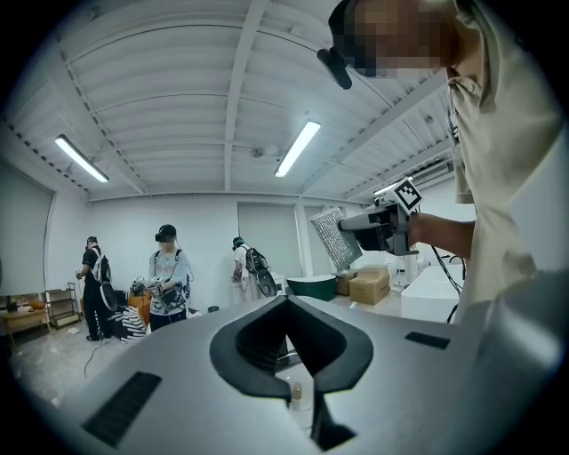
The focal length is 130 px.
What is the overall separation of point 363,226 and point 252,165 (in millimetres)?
2520

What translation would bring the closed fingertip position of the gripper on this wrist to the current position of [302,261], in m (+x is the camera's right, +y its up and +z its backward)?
(0.497, -0.849, -3.247)

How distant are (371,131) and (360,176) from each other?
5.397 ft

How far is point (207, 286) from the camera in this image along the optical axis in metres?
2.361

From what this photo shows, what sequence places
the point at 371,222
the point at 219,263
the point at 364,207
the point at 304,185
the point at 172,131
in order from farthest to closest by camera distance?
the point at 364,207 → the point at 304,185 → the point at 219,263 → the point at 172,131 → the point at 371,222

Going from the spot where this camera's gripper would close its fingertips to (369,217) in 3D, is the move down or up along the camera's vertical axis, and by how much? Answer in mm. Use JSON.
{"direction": "up", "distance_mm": 73}

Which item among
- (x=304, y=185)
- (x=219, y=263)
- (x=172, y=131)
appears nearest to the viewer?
(x=172, y=131)

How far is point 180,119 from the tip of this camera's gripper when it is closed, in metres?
2.109

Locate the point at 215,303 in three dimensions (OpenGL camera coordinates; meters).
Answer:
(-1.370, -1.564, -2.336)

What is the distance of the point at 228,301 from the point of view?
245.1 cm

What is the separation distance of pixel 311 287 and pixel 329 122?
9.402ft

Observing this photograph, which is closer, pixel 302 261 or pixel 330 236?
pixel 330 236

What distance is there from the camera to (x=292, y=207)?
3.676 metres

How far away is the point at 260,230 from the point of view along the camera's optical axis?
10.456ft

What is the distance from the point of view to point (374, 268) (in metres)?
2.430

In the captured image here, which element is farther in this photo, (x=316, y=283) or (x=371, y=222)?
(x=316, y=283)

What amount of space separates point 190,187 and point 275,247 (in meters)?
2.358

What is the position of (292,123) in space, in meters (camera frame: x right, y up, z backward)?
(0.133, 1.392, -1.546)

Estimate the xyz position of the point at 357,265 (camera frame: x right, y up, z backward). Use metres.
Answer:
(2.383, -1.233, -3.861)

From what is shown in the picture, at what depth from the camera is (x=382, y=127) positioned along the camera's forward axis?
1368mm

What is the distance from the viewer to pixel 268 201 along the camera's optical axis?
3.357 meters

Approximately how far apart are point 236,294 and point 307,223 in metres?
2.477

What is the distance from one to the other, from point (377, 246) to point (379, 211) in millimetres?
89

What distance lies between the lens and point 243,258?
210.9 cm

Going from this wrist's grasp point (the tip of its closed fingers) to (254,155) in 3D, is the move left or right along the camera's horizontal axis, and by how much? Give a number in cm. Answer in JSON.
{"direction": "left", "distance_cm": 38.0}

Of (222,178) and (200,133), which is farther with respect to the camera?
(222,178)

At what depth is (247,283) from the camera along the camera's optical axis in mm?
2053
